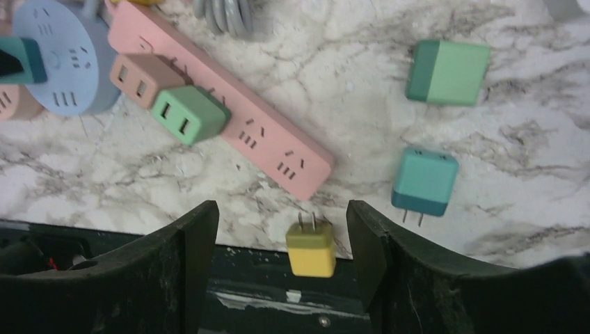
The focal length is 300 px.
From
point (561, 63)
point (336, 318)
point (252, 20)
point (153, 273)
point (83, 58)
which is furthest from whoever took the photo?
point (336, 318)

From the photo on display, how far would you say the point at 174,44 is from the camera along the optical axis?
9.72 inches

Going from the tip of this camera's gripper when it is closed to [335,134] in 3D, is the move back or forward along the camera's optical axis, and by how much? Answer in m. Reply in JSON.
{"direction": "forward", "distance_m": 0.112}

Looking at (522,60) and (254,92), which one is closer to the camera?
(522,60)

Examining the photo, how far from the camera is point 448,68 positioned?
7.80 inches

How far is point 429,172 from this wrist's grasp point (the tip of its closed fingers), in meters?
0.130

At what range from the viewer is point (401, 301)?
78 mm

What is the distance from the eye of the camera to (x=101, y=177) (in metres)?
0.358

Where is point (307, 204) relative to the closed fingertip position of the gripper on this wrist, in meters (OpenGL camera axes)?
(0.016, -0.015, -0.141)

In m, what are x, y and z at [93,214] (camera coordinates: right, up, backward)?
(-0.261, -0.058, -0.382)

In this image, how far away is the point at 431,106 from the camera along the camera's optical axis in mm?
233

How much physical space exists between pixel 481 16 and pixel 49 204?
52.4 centimetres

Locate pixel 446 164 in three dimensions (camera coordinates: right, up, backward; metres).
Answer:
(0.109, 0.003, -0.219)

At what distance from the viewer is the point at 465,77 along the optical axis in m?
0.198

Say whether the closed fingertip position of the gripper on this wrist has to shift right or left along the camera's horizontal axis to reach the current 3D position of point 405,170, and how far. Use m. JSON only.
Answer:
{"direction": "right", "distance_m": 0.089}

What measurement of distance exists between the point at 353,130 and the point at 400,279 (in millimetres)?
188

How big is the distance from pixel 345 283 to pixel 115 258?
10.41 inches

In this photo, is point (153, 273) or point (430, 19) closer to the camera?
point (153, 273)

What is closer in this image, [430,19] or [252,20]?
[430,19]

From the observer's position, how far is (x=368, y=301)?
0.365 ft

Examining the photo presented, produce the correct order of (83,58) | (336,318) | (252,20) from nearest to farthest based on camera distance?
(252,20), (83,58), (336,318)

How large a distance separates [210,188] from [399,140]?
7.60 inches

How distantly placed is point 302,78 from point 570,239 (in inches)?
9.80

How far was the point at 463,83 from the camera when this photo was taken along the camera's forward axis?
199 mm

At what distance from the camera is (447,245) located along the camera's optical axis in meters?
0.263

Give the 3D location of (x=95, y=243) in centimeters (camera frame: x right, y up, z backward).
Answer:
(-27.0, -10.0, -40.0)

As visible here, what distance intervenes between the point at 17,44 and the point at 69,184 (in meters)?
0.174
